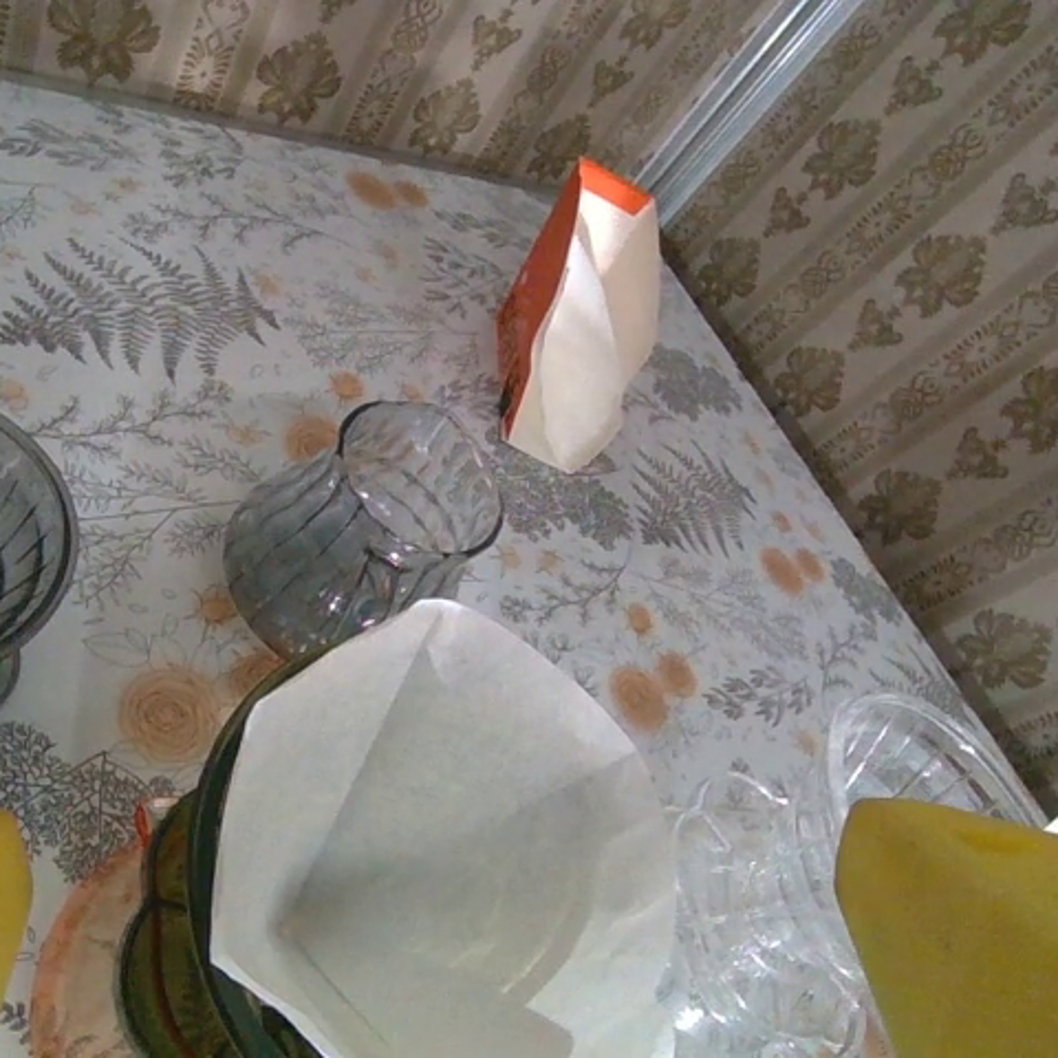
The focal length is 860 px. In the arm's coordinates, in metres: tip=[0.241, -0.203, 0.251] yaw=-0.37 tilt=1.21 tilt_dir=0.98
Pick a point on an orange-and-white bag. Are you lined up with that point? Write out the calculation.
Orange-and-white bag: pixel (576, 325)
Going straight down, the gripper lands at: (230, 970)
Error right in the picture ≈ 0.187 m
Error up in the picture ≈ 0.377 m
Picture right, in the arm's axes = (cos(yaw), sin(yaw)) = (cos(-0.37), sin(-0.37)) = (0.932, -0.362)
Picture up, in the arm's axes = (-sin(yaw), cos(yaw)) = (0.362, 0.932)
Move = error right * picture right + error up * picture up = 0.187 * (0.932, -0.362) + 0.377 * (0.362, 0.932) = (0.311, 0.284) m
Goal = tip + move = (0.241, -0.203) + (0.311, 0.284) = (0.552, 0.081) m
Length of the move = sqrt(0.311^2 + 0.284^2) = 0.421 m
Lined up (within 0.02 m)? 0.421 >= 0.02, so no
